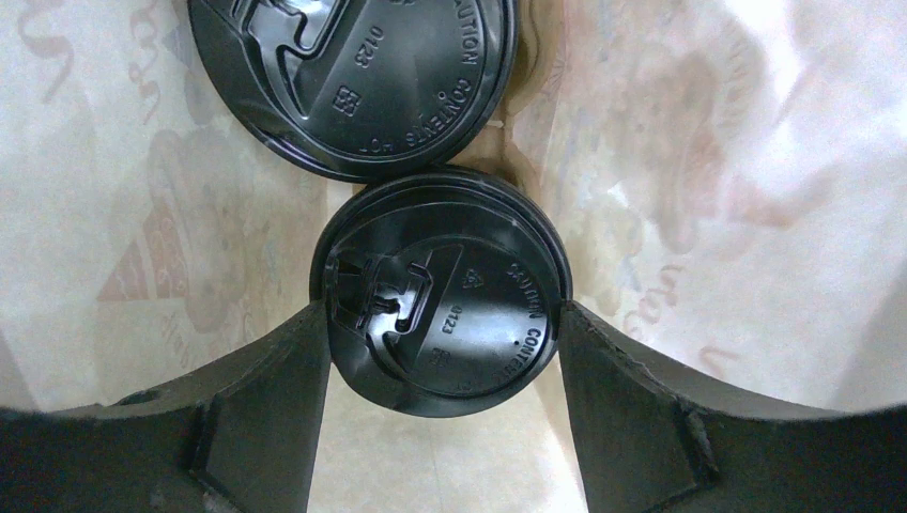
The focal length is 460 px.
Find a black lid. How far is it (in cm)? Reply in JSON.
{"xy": [442, 271], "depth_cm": 14.1}
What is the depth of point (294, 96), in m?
0.13
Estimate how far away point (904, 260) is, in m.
0.13
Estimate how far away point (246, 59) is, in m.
0.13
